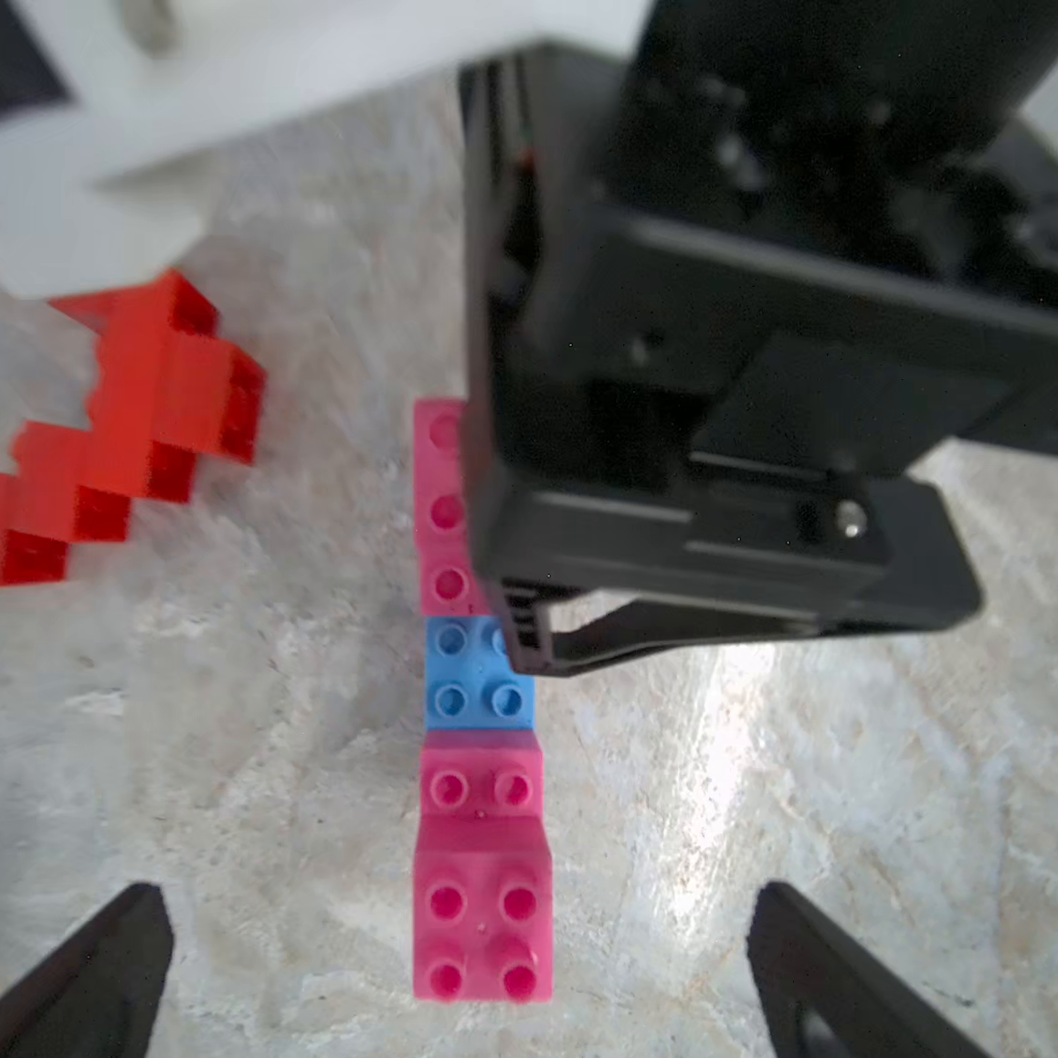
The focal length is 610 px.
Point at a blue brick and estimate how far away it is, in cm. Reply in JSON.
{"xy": [477, 698], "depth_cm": 17.2}
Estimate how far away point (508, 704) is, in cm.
17.1
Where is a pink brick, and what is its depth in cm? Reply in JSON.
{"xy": [483, 862], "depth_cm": 13.7}
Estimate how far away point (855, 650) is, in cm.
21.2
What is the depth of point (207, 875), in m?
0.216
